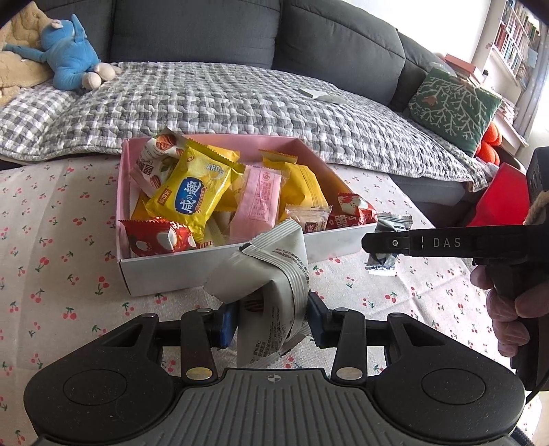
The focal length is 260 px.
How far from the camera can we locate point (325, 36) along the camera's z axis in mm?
710

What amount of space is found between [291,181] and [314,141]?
0.168 metres

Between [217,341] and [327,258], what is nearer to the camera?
[217,341]

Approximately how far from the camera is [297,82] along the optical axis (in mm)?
633

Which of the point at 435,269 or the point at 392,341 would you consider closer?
the point at 392,341

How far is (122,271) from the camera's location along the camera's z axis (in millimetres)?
157

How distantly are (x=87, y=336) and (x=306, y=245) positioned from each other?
203 millimetres

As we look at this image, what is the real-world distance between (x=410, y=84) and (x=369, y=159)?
0.861 m

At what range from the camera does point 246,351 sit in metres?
0.127

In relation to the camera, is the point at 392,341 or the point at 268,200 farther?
the point at 268,200

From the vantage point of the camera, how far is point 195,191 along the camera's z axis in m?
0.213

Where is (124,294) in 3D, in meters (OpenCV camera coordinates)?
(-0.128, 0.048, 0.186)

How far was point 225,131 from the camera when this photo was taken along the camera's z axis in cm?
35.9

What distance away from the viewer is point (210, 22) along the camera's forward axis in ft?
1.886

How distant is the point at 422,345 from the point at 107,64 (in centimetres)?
70.1

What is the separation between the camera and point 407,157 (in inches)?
19.93

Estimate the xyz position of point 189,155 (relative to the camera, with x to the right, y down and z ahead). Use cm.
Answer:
(-7.9, -7.5, 22.0)
